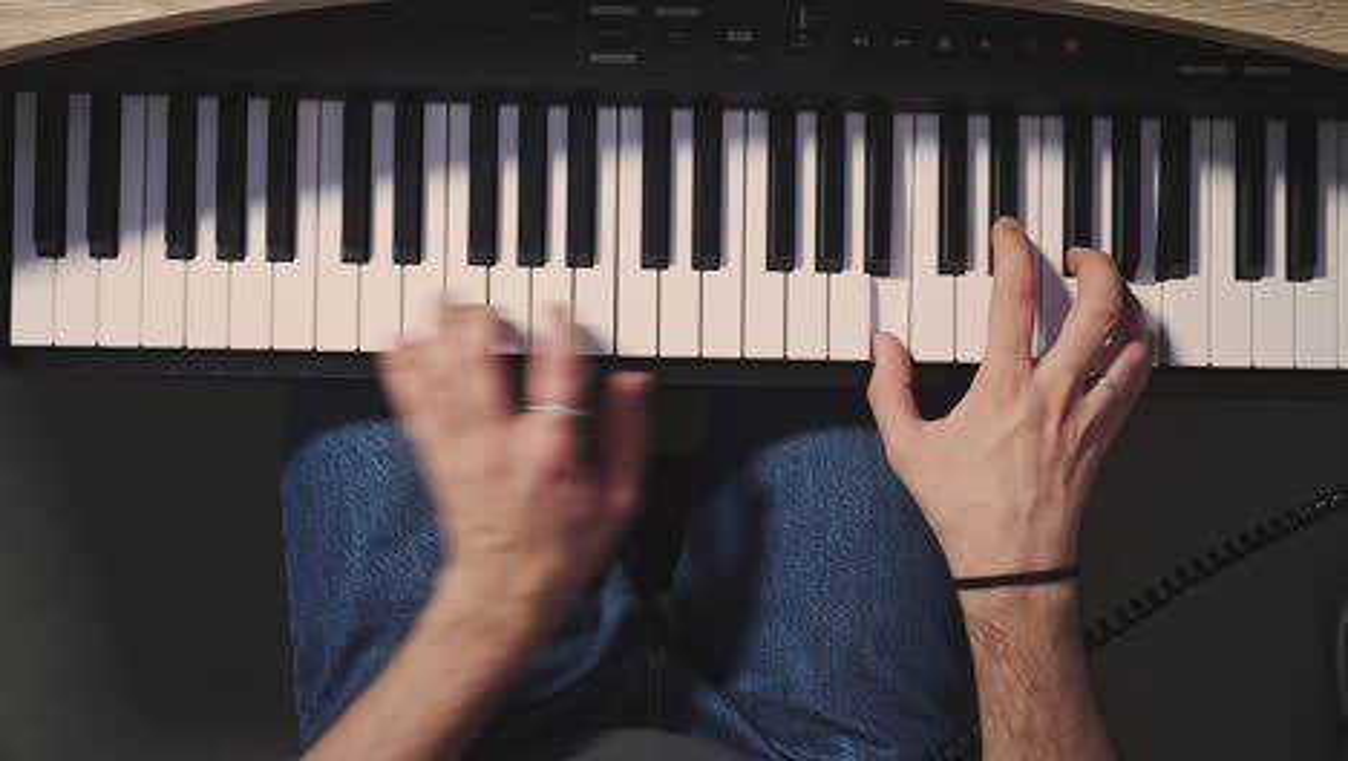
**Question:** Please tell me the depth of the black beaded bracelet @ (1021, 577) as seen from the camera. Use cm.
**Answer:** 107.8 centimetres

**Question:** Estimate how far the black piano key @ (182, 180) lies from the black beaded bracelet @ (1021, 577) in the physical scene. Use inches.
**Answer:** 19.9 inches

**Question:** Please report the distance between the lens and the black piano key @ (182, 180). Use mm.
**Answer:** 1107 millimetres

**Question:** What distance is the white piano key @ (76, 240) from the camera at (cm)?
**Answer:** 111.0 centimetres

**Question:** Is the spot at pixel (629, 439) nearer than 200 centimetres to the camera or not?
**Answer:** Yes

